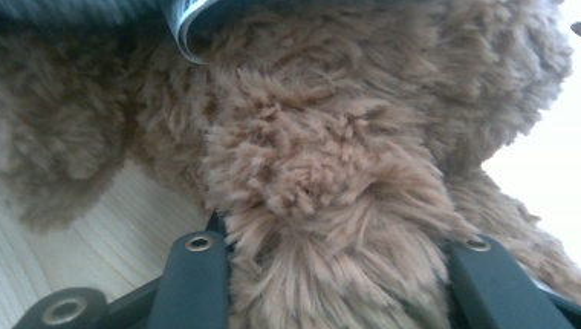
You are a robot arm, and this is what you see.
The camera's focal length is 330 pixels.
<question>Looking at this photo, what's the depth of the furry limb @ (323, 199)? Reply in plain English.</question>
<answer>The camera is 7 cm from the furry limb @ (323, 199).</answer>
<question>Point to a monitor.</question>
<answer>I can't answer that: there isn't a monitor in the photo.</answer>
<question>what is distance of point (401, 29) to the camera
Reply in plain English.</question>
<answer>8 cm from the camera.</answer>
